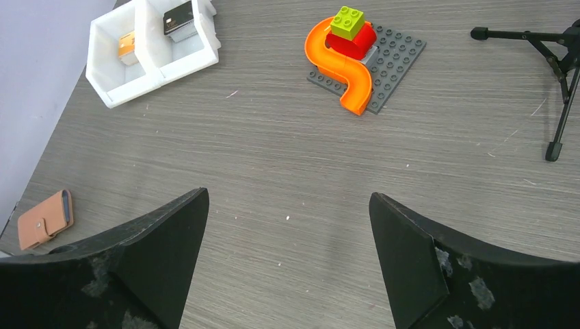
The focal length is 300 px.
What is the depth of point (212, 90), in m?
0.528
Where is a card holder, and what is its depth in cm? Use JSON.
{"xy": [44, 219], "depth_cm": 53.6}
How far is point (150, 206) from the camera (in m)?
0.492
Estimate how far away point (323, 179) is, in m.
0.411
